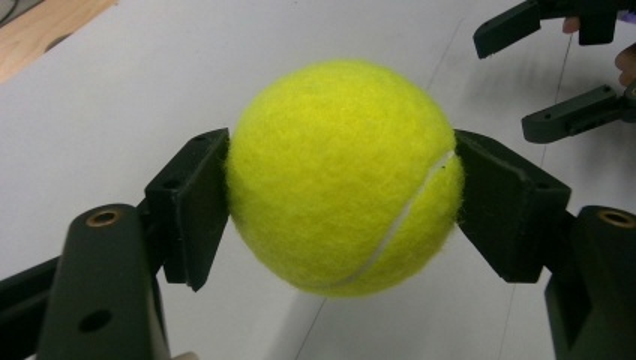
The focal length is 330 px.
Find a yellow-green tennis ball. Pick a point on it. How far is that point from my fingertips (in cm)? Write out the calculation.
Where the fingertips would meet: at (332, 166), depth ≈ 10.8 cm
Yellow-green tennis ball: at (345, 176), depth ≈ 7.7 cm
Ahead = object depth - fingertip depth = 7.7 - 10.8 = -3.1 cm
Right of the fingertips ≈ 0.2 cm
Down from the fingertips ≈ 0.4 cm
Total distance = √(ahead² + right² + down²) = √((-3.1)² + 0.2² + 0.4²) = 3.1 cm
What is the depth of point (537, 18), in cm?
21.6
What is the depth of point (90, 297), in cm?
5.3
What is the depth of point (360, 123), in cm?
7.8
